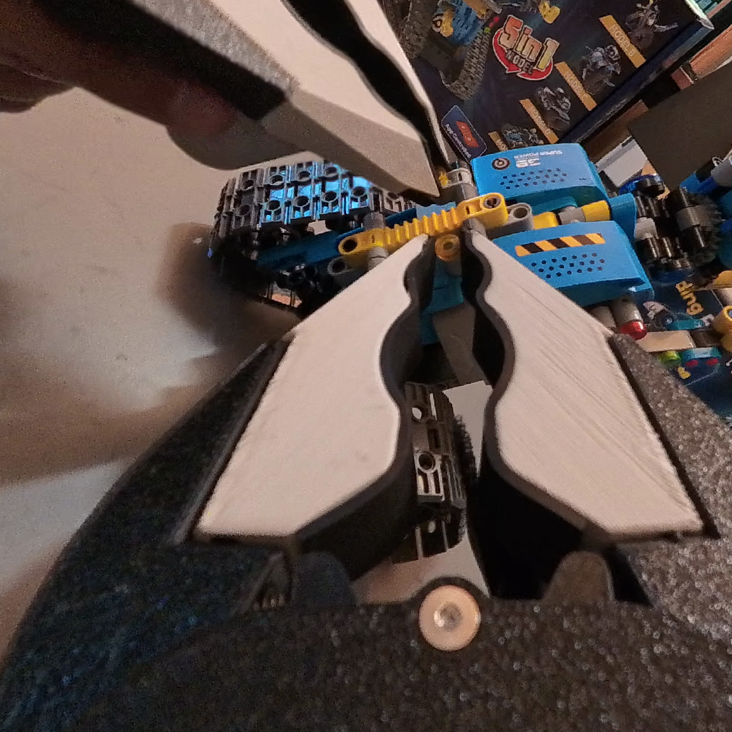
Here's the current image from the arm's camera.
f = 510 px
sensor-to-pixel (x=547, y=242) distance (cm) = 14.7
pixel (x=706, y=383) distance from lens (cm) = 33.9
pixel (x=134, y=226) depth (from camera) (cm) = 23.6
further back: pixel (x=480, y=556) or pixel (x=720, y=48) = pixel (x=720, y=48)
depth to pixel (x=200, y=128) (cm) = 12.9
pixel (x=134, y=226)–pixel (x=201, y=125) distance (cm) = 12.2
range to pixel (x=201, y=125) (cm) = 12.8
